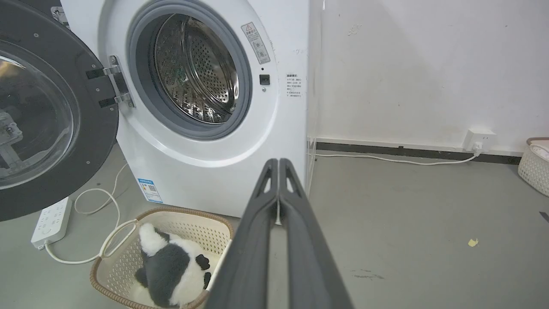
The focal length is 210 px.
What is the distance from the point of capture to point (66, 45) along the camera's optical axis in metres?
0.45

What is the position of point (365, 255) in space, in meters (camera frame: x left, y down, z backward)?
(-0.265, 0.261, -0.625)

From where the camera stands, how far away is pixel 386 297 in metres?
0.53

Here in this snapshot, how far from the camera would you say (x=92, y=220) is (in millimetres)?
788

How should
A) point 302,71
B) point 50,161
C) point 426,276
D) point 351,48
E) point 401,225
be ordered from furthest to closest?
point 351,48 > point 401,225 > point 426,276 > point 50,161 > point 302,71

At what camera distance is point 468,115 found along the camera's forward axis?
851 mm

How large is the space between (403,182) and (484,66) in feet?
1.68

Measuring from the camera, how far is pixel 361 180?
903 mm

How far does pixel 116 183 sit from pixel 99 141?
533 mm

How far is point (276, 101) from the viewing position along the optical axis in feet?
1.60

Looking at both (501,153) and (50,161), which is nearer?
(50,161)

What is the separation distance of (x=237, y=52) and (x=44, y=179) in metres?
0.56

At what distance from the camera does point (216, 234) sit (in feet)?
1.95

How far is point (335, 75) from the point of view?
890mm

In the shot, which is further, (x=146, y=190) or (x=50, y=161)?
(x=146, y=190)

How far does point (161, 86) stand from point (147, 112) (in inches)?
3.48

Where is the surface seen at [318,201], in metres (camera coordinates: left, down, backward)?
(-0.161, 0.131, -0.813)

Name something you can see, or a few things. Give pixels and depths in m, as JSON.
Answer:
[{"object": "power strip", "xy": [49, 221], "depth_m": 0.755}]
